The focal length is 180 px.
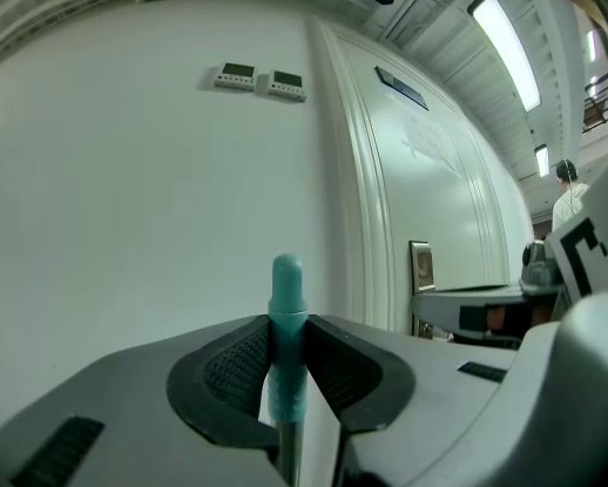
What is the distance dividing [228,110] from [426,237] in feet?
1.741

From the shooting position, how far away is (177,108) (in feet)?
0.736

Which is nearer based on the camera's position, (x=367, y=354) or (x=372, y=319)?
(x=367, y=354)

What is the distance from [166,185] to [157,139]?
3.77 inches

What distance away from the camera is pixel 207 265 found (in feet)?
0.725

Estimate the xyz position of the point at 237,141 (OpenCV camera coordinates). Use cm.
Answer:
(-11.1, -17.4, 26.0)

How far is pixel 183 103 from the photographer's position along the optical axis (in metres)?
0.229

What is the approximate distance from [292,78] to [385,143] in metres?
0.286

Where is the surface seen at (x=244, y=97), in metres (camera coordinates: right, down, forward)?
(-0.114, -0.292, 0.277)

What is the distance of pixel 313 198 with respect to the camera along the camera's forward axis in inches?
11.74

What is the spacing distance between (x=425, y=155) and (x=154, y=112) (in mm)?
734

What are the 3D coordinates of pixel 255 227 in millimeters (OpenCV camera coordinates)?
(-72, -24, 254)

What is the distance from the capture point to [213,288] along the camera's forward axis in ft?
0.721

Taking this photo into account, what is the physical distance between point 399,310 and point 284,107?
48.4 cm

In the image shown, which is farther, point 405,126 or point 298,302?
point 405,126

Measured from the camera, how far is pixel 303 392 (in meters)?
0.108

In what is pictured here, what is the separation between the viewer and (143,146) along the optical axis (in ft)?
0.649

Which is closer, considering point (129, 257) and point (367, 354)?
point (367, 354)

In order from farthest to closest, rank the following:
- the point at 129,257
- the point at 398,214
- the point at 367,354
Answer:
1. the point at 398,214
2. the point at 129,257
3. the point at 367,354

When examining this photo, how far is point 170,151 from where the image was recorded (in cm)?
21.6

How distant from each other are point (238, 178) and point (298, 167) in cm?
10.8

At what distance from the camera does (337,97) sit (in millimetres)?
349

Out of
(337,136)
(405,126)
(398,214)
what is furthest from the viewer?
(405,126)
